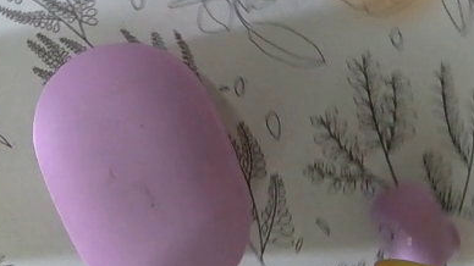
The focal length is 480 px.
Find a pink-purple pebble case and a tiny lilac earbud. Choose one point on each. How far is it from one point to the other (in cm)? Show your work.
Pink-purple pebble case: at (142, 172), depth ≈ 10.0 cm
Tiny lilac earbud: at (412, 222), depth ≈ 10.8 cm
Offset in the image plane ≈ 6.2 cm
Depth offset = 10.8 − 10.0 = 0.8 cm
Distance = √(offset in the image plane² + depth offset²) = √(6.2² + 0.8²) = 6.3 cm
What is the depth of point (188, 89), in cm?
10.5
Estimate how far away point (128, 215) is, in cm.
10.1
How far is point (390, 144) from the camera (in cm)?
12.0
